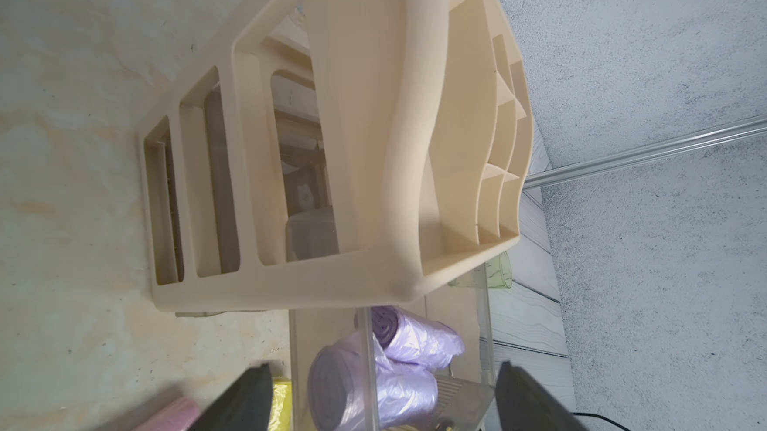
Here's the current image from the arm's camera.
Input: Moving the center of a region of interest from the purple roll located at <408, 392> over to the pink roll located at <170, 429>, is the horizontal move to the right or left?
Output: left
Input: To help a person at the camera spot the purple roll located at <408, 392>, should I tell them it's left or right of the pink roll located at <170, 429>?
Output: right
